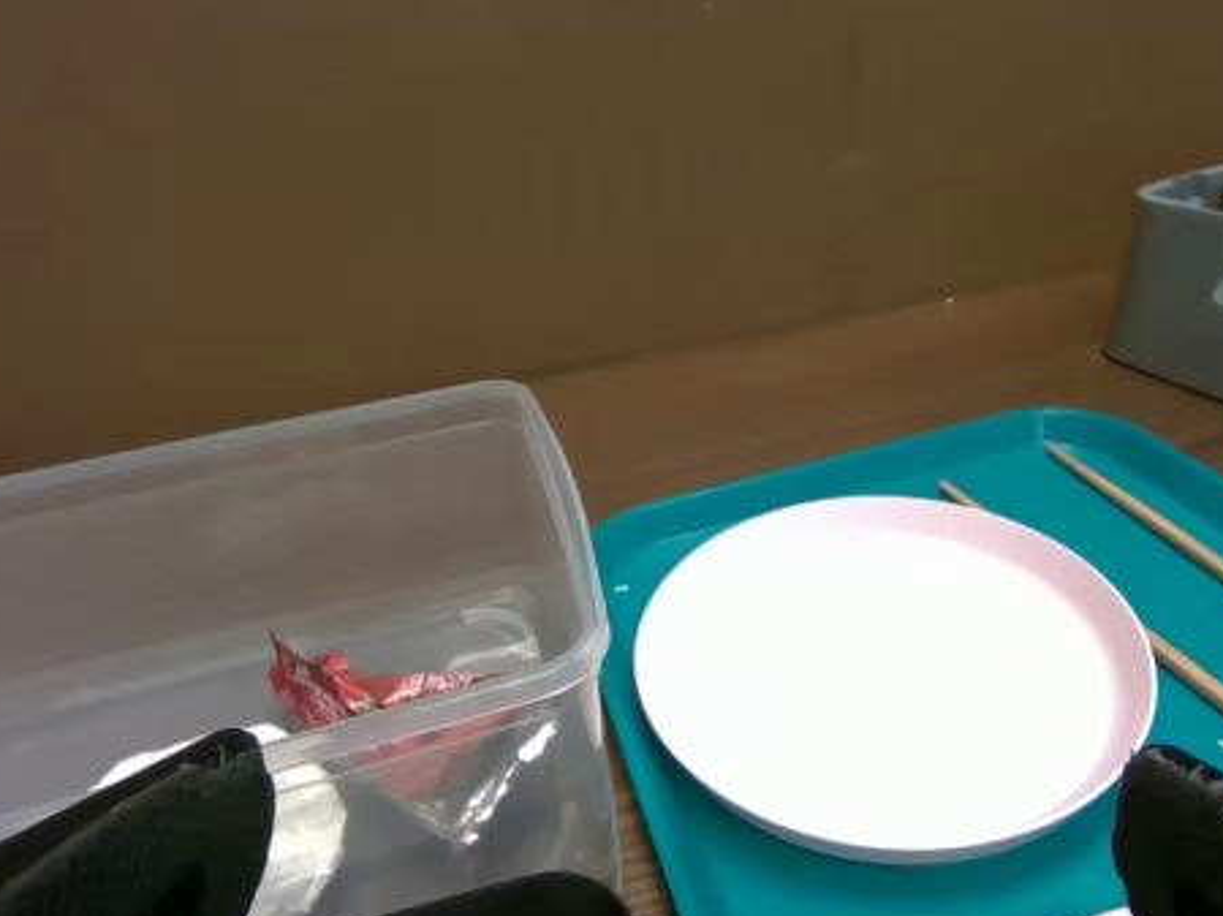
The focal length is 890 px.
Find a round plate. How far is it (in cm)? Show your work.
Location: (898, 664)
Edges: (637, 680), (1153, 680)
Size in pixels = 1153 − 637 = 516 px
True size ≈ 18.1 cm
Distance = focal length × true size ÷ size in pixels = 890 × 18.1 ÷ 516 = 31.2 cm
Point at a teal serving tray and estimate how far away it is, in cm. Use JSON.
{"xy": [770, 898], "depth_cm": 26.7}
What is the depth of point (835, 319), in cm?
66.5
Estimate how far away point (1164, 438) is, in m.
0.48
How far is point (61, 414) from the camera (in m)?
0.54
